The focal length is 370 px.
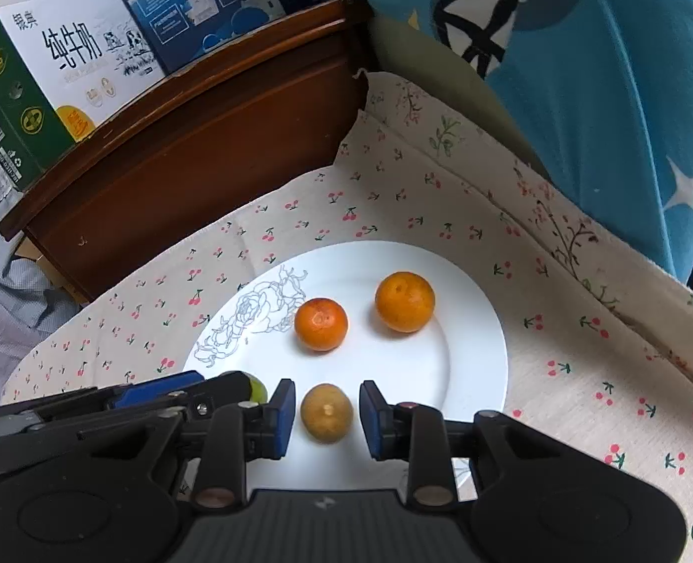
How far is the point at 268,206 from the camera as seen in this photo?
0.359 meters

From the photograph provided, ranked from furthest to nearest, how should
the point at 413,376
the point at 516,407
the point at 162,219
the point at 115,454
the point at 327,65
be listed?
the point at 162,219 → the point at 327,65 → the point at 413,376 → the point at 516,407 → the point at 115,454

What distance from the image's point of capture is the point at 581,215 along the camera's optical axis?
0.133 metres

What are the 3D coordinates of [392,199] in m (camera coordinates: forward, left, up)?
(0.306, -0.039, 0.069)

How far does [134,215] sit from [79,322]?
146 millimetres

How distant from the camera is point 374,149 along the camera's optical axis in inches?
12.79

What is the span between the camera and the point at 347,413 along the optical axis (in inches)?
6.82

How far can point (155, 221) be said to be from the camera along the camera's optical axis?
37.8 cm

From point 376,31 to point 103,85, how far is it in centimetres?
32.6

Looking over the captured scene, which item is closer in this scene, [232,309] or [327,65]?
[232,309]

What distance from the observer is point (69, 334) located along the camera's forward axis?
346 millimetres

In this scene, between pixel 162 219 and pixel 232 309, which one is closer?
pixel 232 309

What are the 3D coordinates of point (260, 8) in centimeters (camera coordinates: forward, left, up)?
(40.1, 11.0, 38.0)

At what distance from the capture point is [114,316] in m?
0.333

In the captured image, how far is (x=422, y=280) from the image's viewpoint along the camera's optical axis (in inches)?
7.89

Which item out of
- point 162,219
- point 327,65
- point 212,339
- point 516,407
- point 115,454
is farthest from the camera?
point 162,219

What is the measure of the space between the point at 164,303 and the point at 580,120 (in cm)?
34.1

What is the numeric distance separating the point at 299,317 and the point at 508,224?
0.446 ft

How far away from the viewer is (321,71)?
0.317m

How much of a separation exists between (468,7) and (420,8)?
56mm

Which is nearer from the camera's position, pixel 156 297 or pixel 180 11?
pixel 156 297

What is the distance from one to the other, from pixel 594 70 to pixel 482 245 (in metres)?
0.150

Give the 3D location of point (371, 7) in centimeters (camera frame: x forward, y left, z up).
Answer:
(27.3, -2.7, 25.3)
